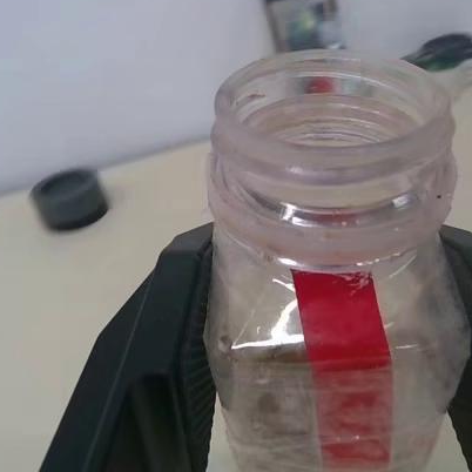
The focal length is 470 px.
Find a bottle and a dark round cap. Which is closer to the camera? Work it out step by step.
Bottle: pixel (338, 334), depth: about 6.4 cm
Dark round cap: pixel (69, 199), depth: about 42.7 cm
Depths: 6.4 < 42.7
Closer: bottle
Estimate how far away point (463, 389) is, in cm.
7.2
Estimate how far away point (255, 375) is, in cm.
6.7
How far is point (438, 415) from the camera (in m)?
0.075
